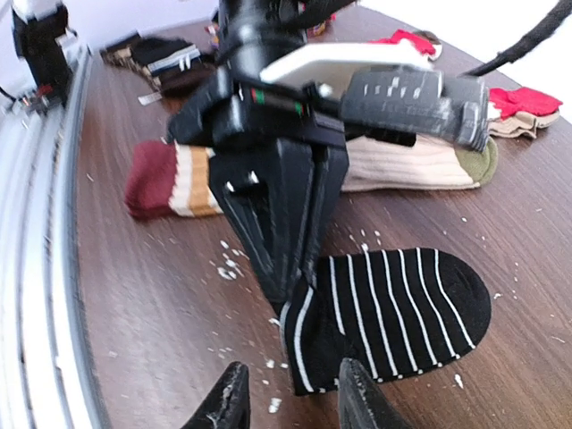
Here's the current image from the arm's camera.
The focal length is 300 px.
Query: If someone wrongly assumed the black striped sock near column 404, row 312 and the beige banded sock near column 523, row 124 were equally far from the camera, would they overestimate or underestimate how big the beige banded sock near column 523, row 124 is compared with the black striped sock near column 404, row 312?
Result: underestimate
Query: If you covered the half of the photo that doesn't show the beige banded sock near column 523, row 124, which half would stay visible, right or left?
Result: right
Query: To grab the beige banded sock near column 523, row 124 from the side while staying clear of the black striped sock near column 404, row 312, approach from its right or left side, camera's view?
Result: right
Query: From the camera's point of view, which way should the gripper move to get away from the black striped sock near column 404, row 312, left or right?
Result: left
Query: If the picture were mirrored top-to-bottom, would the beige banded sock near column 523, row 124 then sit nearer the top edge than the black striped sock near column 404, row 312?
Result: no
